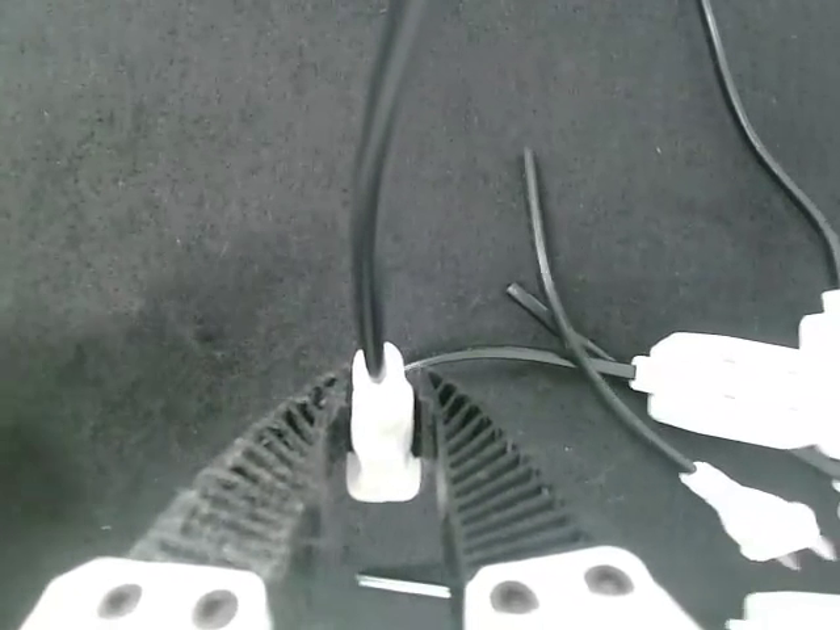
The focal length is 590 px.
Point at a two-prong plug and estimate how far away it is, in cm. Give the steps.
Pixel: (383, 453)
Endpoints: (351, 422), (414, 422)
Size in the image = 414 − 351 = 63 px
True size ≈ 1.3 cm
Distance = focal length × true size ÷ size in the image = 590 × 1.3 ÷ 63 = 12.2 cm
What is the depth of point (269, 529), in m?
0.085
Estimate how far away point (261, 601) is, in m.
0.074
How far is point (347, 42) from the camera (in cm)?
21.2
